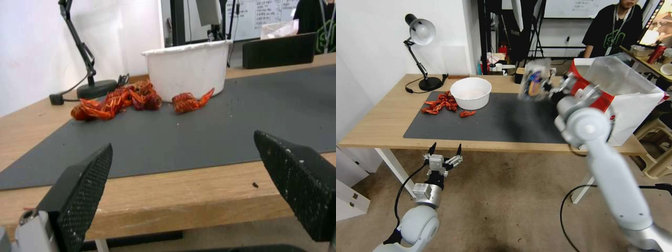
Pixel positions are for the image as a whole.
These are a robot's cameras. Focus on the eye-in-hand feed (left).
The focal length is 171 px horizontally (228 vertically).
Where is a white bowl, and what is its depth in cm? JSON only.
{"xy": [187, 68], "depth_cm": 34.9}
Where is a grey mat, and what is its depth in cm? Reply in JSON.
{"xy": [196, 133], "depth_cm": 25.2}
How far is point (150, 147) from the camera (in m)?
0.236
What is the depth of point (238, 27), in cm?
235.0
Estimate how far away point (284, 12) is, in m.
2.305
